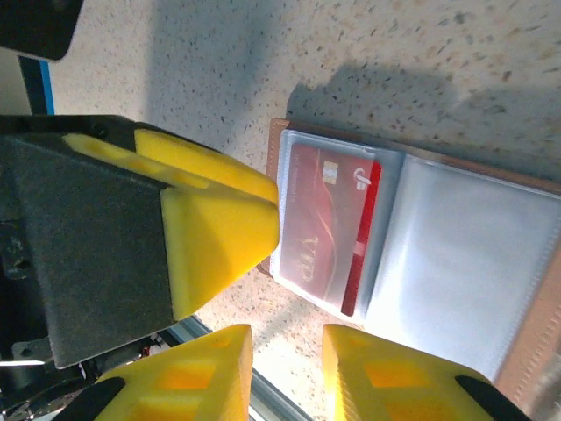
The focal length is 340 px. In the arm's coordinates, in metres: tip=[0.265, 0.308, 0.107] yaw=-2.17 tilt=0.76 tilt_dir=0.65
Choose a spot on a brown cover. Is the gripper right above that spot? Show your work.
Brown cover: at (536, 341)
Where the gripper would land: (413, 256)
Offset right in the picture ≈ 0.049 m
Offset up in the picture ≈ -0.020 m
Picture right, in the arm's axes = (cos(yaw), sin(yaw)) = (cos(-2.17), sin(-2.17)) = (-0.564, -0.826)
Picture up, in the arm's axes = (-sin(yaw), cos(yaw)) = (0.826, -0.564)
Move = offset right · picture right + offset up · picture up = 0.049 · (-0.564, -0.826) + (-0.020) · (0.826, -0.564) = (-0.044, -0.029) m
New position = tip + move = (0.265, 0.308) + (-0.044, -0.029) = (0.221, 0.279) m
Distance to move = √((-0.044)² + (-0.029)²) = 0.053 m
Lined up (within 0.02 m)? 0.053 ≥ 0.02, so no
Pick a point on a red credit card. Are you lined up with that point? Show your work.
Red credit card: at (330, 181)
Where the gripper would land: (413, 256)
Offset right in the picture ≈ -0.045 m
Offset up in the picture ≈ 0.030 m
Picture right, in the arm's axes = (cos(yaw), sin(yaw)) = (cos(-2.17), sin(-2.17)) = (-0.564, -0.826)
Picture up, in the arm's axes = (-sin(yaw), cos(yaw)) = (0.826, -0.564)
Move = offset right · picture right + offset up · picture up = -0.045 · (-0.564, -0.826) + 0.030 · (0.826, -0.564) = (0.050, 0.020) m
New position = tip + move = (0.265, 0.308) + (0.050, 0.020) = (0.315, 0.328) m
Distance to move = √(0.050² + 0.020²) = 0.054 m
Lined up (within 0.02 m)? 0.054 ≥ 0.02, so no
